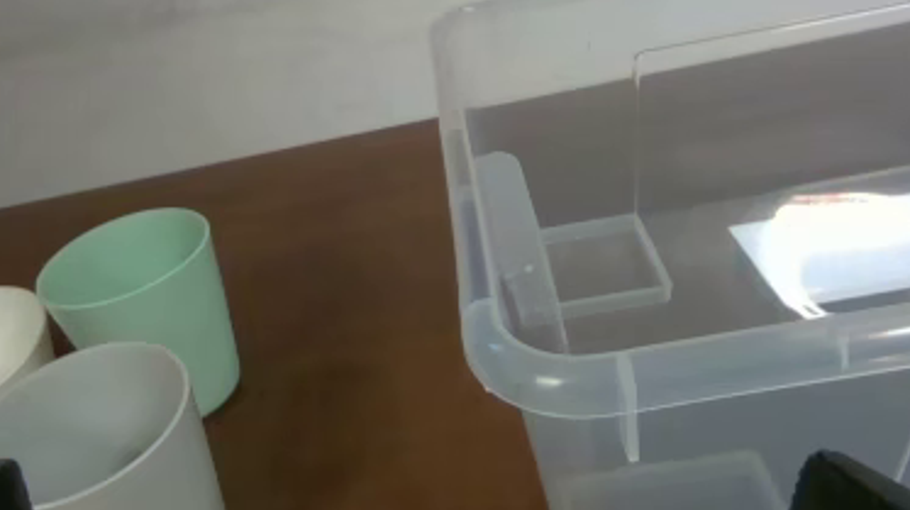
Which image half, right or left, should the arm drop a lid in so it is on the other side from the green cup at pixel (162, 303)?

right

With col = 1 - int(2 * x / width), which index would the container at pixel (823, 152) get, column 0 or column 1?

column 0

If this photo were flipped horizontally, which side would the container at pixel (823, 152) be on, right or left?

left

